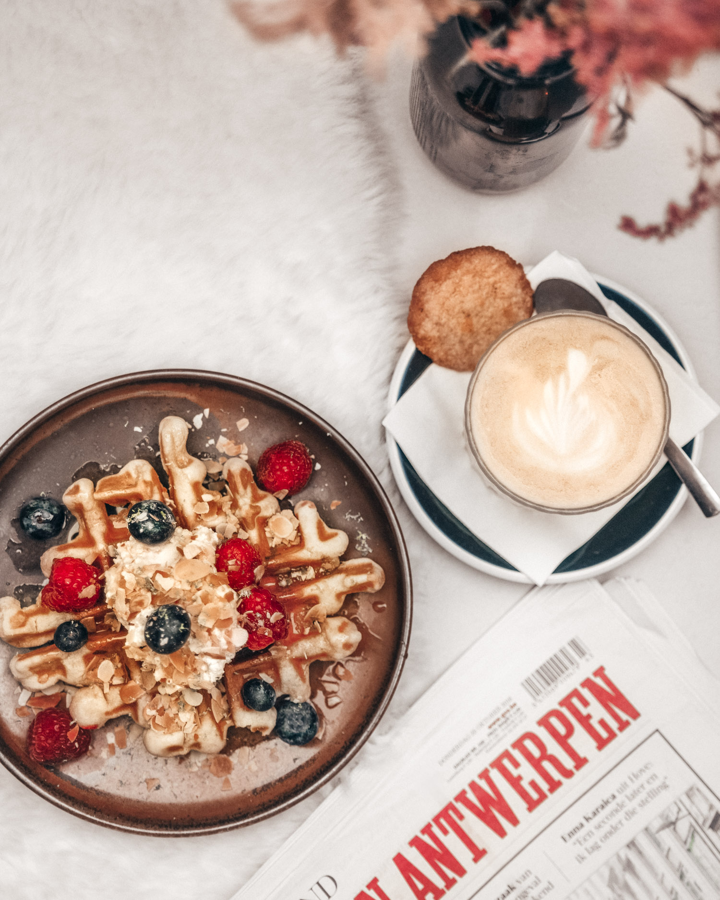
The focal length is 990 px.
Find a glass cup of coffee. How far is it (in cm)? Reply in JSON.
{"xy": [568, 412], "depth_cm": 43.8}
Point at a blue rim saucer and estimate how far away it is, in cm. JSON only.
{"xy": [611, 536], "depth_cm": 48.3}
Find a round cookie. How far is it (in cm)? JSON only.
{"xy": [467, 305], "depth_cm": 48.1}
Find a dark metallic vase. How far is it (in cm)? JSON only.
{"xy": [493, 114], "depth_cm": 43.1}
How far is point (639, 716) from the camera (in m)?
0.515
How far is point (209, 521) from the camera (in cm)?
46.9
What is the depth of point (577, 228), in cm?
51.3
